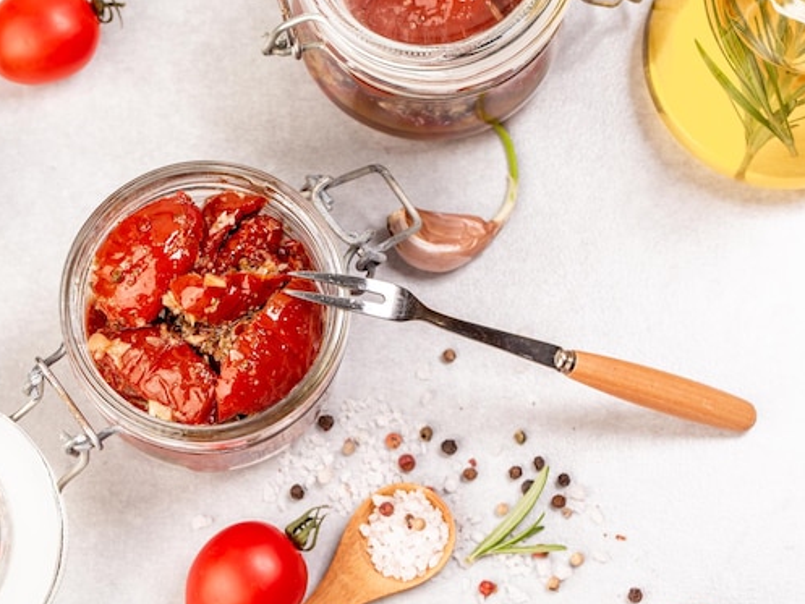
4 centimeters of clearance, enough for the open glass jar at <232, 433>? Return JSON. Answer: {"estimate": false}
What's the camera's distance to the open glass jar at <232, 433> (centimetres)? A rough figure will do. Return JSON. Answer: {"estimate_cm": 56}
